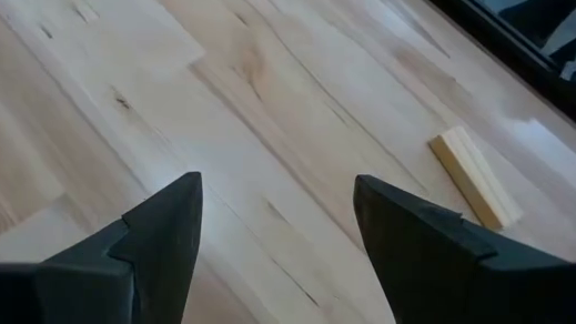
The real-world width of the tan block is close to three centimetres.
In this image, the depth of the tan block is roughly twenty-six centimetres.
